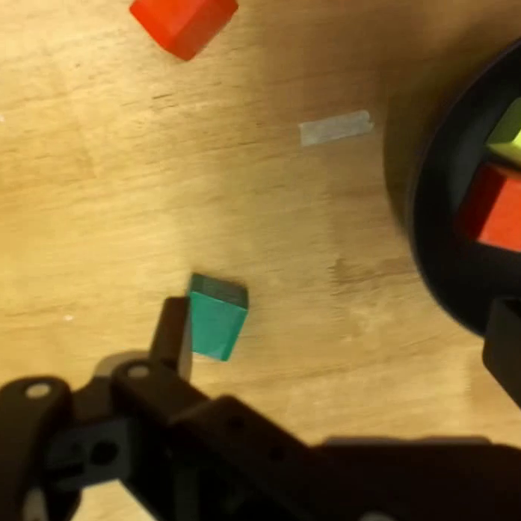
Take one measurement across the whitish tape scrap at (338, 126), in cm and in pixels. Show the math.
Actual size ≈ 4.0 cm
Endpoints: (301, 135), (371, 120)
Size in pixels = √((371 − 301)² + (135 − 120)²) = 72 px
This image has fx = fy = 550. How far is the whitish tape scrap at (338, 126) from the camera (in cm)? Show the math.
Depth = focal length × actual size / size in pixels = 550 × 4.0 / 72 = 30.6 cm
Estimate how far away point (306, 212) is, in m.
0.33
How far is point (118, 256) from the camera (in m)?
0.34
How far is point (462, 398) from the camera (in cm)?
38.5
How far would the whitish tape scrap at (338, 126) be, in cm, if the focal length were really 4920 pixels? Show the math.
Depth = focal length × actual size / size in pixels = 4920 × 4.0 / 72 = 273.3 cm
